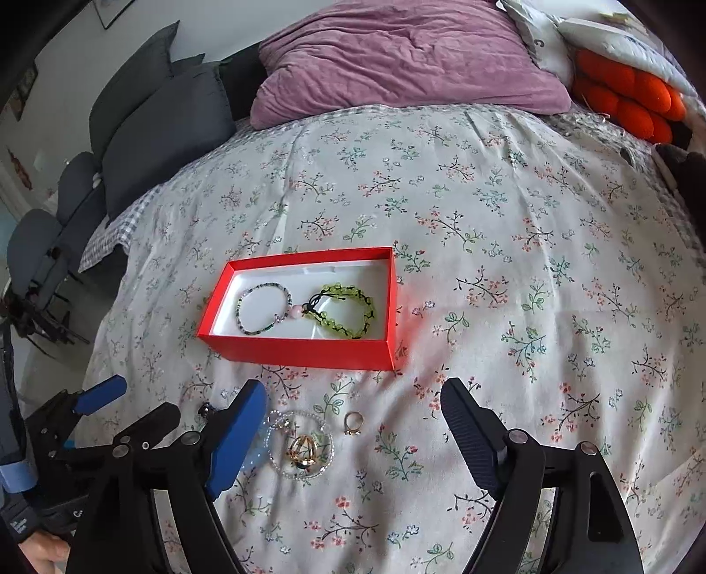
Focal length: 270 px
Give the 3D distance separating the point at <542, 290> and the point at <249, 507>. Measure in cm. Looks like 34.9 cm.
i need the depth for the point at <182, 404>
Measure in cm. Estimated at 25.2 cm.
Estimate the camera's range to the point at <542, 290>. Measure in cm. Roughly 22.6 cm from the viewpoint.
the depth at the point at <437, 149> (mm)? Approximately 346 mm.
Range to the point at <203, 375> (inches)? 10.5 in.
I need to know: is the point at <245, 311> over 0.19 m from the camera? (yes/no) yes
